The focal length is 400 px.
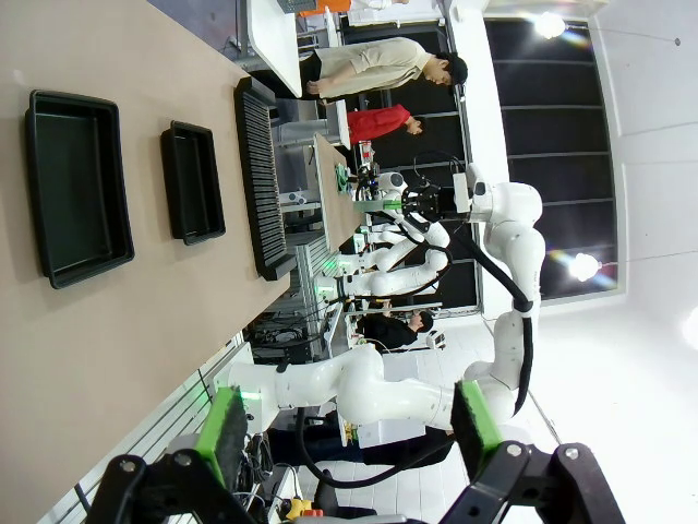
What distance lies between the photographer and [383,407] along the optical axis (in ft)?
2.825

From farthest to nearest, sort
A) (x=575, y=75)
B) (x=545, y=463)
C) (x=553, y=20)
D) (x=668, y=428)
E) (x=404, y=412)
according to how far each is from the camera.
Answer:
(x=575, y=75) → (x=553, y=20) → (x=668, y=428) → (x=404, y=412) → (x=545, y=463)

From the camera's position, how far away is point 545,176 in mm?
4862

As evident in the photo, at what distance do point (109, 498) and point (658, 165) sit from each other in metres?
5.337

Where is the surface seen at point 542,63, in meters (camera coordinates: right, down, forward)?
(2.660, -2.801, 4.459)

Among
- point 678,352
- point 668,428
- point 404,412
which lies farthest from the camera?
point 678,352

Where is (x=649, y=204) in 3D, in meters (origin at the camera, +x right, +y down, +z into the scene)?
(3.824, -0.798, 3.937)

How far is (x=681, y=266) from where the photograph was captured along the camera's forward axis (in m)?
3.414

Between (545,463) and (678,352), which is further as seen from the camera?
(678,352)

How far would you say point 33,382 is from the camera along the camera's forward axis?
0.880 feet

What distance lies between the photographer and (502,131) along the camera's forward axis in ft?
15.370

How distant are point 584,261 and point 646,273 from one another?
3.282 ft

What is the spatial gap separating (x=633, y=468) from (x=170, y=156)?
3514mm

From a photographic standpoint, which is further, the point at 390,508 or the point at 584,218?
the point at 584,218

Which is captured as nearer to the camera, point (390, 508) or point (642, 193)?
point (390, 508)

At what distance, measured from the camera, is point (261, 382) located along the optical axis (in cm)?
94.3

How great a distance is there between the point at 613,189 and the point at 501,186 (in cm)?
530.8

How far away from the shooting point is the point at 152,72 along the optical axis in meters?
0.494

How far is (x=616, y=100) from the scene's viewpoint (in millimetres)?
4156

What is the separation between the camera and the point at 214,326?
2.177 feet

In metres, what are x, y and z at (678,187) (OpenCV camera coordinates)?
(3.745, -0.910, 3.269)

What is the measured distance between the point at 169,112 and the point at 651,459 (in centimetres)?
367.9

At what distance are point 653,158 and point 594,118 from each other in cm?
119.4
